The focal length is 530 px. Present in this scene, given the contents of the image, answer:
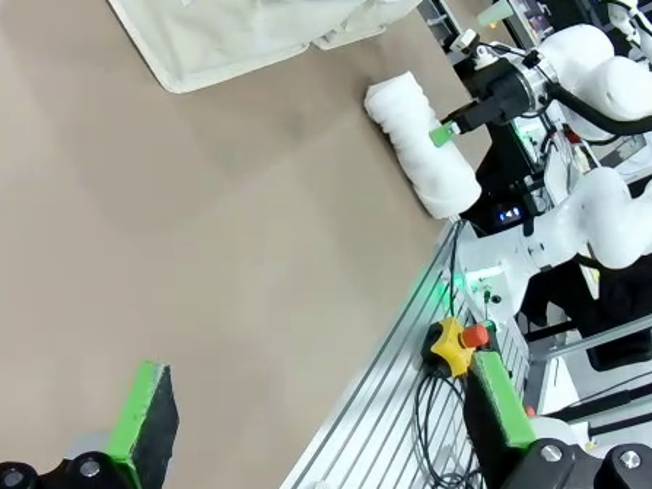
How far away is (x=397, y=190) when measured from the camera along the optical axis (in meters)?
0.71

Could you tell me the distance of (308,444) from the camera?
0.43 metres

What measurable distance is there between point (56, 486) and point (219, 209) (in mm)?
364

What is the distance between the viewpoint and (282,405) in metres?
0.42

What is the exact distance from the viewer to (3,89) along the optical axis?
313 mm

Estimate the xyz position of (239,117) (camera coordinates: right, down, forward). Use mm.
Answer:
(-85, -125, 508)

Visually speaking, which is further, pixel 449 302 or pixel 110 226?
pixel 449 302

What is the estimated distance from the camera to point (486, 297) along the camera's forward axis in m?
1.11

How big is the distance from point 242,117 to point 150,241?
0.19m

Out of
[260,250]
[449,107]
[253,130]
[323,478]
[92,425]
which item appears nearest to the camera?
[92,425]

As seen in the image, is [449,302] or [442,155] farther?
[449,302]

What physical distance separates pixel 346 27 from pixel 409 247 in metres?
0.31

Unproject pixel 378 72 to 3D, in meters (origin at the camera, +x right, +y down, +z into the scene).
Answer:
(0.085, -0.274, 0.812)

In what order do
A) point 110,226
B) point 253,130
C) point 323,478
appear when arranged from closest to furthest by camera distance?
point 110,226
point 253,130
point 323,478

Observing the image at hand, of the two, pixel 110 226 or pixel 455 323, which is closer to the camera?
pixel 110 226

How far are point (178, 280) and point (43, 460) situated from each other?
16.9 centimetres

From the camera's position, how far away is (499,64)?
27.42 inches

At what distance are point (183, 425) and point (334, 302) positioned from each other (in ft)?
0.72

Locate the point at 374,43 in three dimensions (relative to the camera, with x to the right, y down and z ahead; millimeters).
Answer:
(83, -339, 847)

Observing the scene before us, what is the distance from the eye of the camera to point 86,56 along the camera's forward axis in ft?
1.25

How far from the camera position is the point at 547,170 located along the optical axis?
2114 mm

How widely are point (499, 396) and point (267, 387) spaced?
31.8 cm

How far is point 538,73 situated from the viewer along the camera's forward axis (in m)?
0.70
